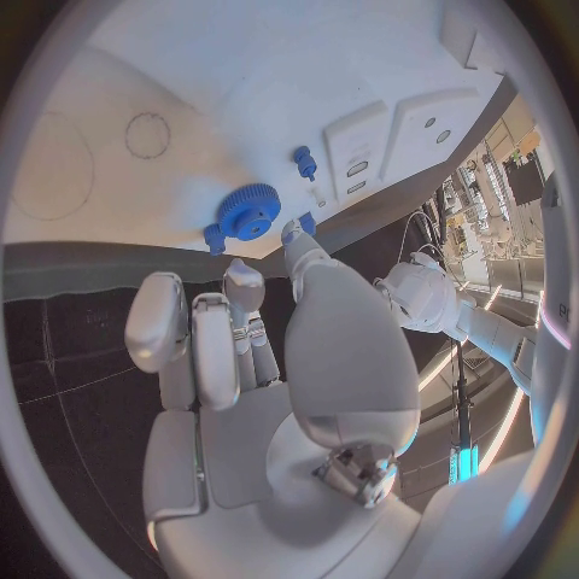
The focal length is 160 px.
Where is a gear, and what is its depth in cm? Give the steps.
Position in the image: (249, 214)
Edge pixels: (219, 227), (277, 198)
Apparent size = √((277 - 219)² + (227 - 198)²) = 65 px
True size ≈ 5.7 cm
Depth = focal length · true size / apparent size = 160 · 5.7 / 65 = 14.0 cm
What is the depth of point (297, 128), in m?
0.087
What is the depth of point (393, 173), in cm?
16.7
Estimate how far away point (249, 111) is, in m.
0.065
